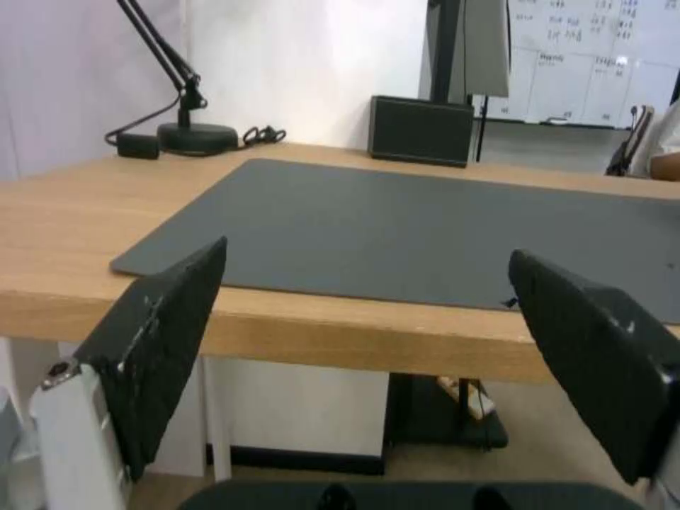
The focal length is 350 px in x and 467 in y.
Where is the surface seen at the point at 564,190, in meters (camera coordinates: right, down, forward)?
(0.389, -0.086, 0.590)

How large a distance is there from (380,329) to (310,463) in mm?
1050

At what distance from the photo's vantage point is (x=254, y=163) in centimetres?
58.3

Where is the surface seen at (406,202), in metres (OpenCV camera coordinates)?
(0.084, -0.051, 0.437)

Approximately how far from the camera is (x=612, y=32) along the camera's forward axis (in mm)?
2653

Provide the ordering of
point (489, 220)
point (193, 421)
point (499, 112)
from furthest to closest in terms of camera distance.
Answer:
1. point (499, 112)
2. point (193, 421)
3. point (489, 220)

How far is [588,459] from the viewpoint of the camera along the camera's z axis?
1296 millimetres

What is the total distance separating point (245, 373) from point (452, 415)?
0.793m

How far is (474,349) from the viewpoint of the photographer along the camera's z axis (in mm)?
210

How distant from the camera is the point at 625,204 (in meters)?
0.548

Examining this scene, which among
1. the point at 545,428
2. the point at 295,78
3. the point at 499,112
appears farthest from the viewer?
the point at 499,112

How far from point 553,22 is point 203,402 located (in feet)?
10.164

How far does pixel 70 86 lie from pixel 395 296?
92.2 cm

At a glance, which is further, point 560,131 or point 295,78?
point 560,131

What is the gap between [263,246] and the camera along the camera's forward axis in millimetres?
289

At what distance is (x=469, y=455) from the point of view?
1.266m

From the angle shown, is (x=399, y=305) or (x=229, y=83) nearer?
(x=399, y=305)

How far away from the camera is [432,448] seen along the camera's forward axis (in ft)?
4.183

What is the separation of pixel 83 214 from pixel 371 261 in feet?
0.916

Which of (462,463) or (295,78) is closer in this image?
(295,78)

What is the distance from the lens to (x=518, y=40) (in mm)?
2651

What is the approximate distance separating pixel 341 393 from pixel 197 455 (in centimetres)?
47.1

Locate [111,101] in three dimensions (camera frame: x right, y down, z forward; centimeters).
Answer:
(-54.0, -27.4, 80.0)
